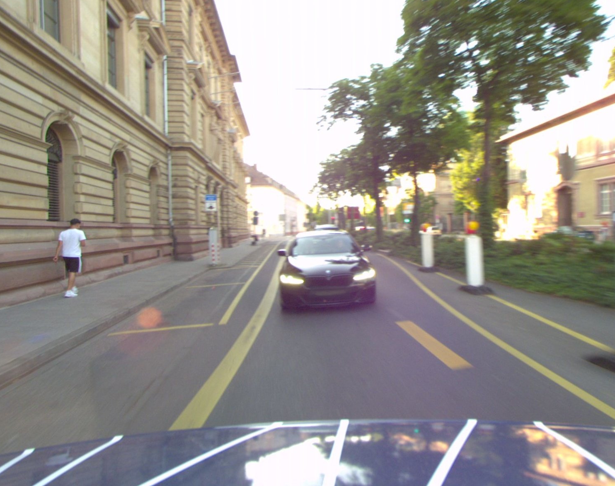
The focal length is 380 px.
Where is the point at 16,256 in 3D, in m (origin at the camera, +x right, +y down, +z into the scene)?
(-5.90, 0.26, 8.46)

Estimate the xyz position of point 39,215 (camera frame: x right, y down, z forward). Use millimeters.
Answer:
(-6074, -655, 9372)

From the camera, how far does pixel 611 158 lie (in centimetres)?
2467

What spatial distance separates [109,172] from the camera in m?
14.4

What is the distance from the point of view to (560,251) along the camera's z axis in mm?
8599

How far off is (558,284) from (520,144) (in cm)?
3437

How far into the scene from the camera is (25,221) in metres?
8.96

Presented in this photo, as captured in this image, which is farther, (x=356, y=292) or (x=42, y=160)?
(x=42, y=160)

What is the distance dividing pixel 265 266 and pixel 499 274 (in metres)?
10.7

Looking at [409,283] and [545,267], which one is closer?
[545,267]

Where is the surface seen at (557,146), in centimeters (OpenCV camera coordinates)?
(2163, -829, 3015)

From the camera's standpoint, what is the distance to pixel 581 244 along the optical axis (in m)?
8.04

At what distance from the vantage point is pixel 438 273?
11.8 m

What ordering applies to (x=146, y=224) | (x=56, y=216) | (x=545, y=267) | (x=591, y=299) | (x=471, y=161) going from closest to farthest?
(x=591, y=299)
(x=545, y=267)
(x=56, y=216)
(x=146, y=224)
(x=471, y=161)

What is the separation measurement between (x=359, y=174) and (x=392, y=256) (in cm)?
1135

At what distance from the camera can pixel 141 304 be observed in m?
9.18

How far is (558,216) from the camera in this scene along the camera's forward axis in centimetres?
3029

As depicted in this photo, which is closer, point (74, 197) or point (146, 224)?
point (74, 197)

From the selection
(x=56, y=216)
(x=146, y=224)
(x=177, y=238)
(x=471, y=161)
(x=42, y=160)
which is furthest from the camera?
(x=471, y=161)

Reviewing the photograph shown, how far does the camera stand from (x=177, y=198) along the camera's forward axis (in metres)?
19.0

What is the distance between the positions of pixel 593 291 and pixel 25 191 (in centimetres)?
1171

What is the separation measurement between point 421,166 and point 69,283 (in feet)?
45.4

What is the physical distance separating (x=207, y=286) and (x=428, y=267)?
6916 mm
